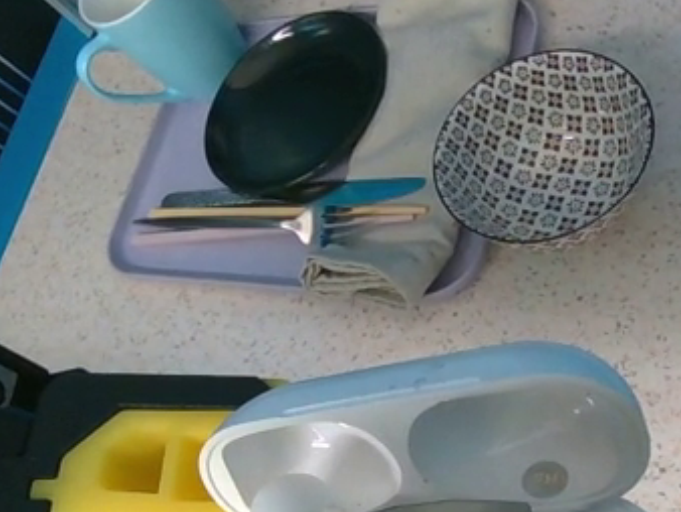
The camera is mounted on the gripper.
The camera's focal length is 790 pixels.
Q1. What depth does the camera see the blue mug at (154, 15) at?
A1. 0.569 metres

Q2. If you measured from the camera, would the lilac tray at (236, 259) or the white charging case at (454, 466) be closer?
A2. the white charging case

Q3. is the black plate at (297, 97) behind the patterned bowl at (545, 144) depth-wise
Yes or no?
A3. yes

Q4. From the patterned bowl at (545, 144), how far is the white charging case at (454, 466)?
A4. 0.385 metres

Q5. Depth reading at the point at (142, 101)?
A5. 0.635 metres

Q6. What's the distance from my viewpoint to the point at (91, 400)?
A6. 0.142 metres

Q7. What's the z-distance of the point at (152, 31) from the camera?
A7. 0.578 metres

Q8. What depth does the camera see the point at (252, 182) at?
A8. 0.561 metres

